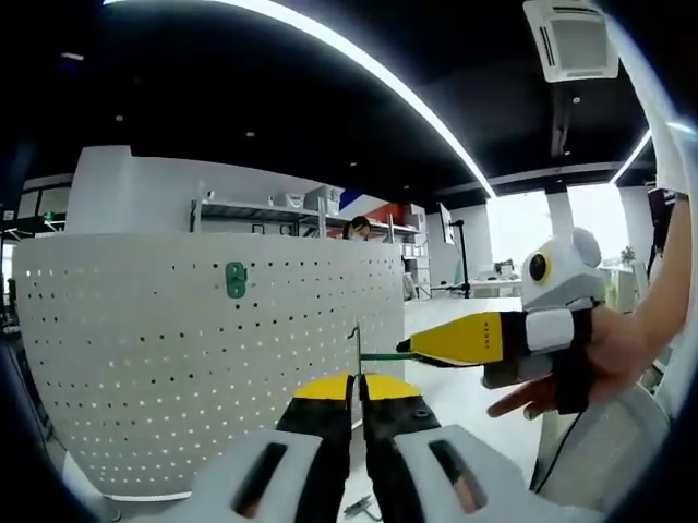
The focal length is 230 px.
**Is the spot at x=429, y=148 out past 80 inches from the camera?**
yes

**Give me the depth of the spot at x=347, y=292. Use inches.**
~15.5 inches

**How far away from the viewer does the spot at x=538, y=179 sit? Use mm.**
~3672 millimetres

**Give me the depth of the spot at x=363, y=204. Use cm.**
~440.7 centimetres

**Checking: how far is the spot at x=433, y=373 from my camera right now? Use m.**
~0.597 metres

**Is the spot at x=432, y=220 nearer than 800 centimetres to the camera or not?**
yes

